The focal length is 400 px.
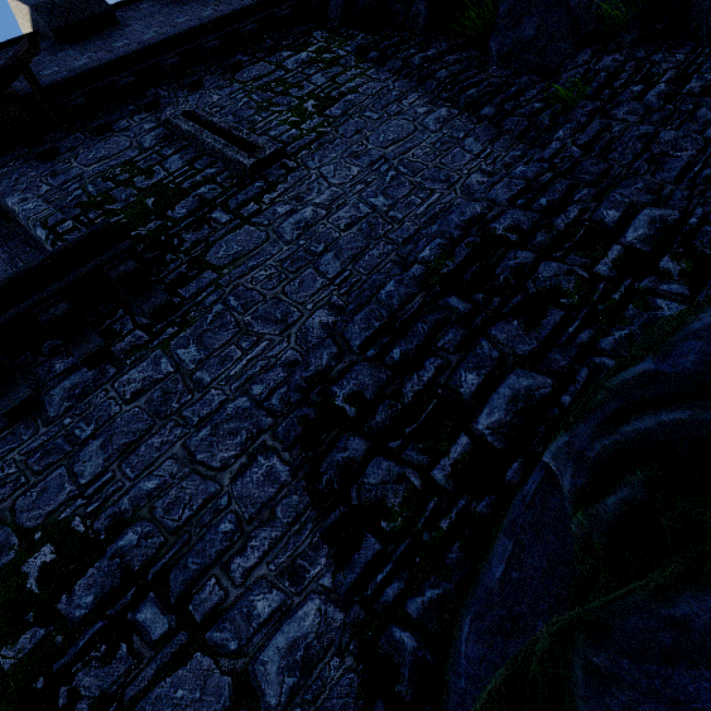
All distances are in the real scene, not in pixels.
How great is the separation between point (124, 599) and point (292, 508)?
5.05ft

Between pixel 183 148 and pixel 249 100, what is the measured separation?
1.79m

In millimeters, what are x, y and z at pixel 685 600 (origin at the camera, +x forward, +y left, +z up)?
(1286, -1068, -797)

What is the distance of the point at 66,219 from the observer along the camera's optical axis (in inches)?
226

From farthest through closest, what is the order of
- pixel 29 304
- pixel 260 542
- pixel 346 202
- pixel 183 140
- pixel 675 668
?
1. pixel 183 140
2. pixel 346 202
3. pixel 29 304
4. pixel 260 542
5. pixel 675 668

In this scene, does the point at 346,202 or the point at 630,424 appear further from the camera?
the point at 346,202

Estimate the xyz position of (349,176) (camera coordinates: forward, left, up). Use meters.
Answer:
(6.44, 0.10, 2.80)

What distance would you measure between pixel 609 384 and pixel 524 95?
23.3 ft

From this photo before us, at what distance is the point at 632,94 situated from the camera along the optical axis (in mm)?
6620

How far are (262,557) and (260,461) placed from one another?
2.85 feet

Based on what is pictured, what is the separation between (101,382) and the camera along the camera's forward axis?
14.7ft

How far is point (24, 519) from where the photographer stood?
368cm

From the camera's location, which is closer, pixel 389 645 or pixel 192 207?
pixel 389 645

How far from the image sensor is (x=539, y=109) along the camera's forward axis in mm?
6956

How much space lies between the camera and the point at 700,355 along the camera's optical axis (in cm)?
189

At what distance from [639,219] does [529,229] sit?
120 centimetres

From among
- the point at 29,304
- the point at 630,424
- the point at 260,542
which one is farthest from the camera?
the point at 29,304

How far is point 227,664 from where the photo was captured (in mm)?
3052

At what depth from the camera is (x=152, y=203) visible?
6.17 meters

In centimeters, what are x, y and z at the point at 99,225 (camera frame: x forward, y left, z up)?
(497, 312, 157)

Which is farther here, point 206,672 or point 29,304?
point 29,304

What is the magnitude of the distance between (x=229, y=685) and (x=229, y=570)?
2.61ft

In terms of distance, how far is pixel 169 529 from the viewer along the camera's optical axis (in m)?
3.61
